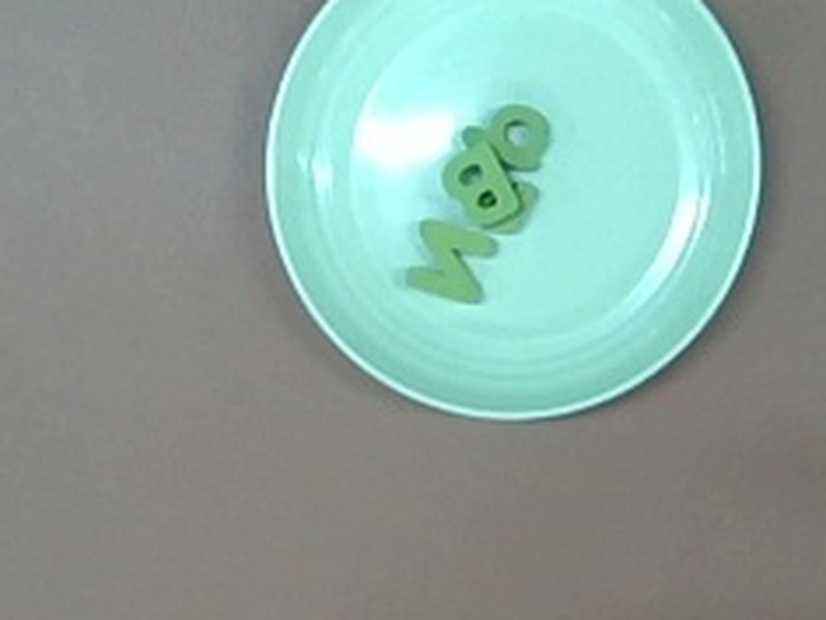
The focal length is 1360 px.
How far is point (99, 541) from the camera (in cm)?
60.9
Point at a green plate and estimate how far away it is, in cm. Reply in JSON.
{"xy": [512, 8], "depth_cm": 55.4}
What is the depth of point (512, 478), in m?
0.594
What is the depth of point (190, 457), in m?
0.600
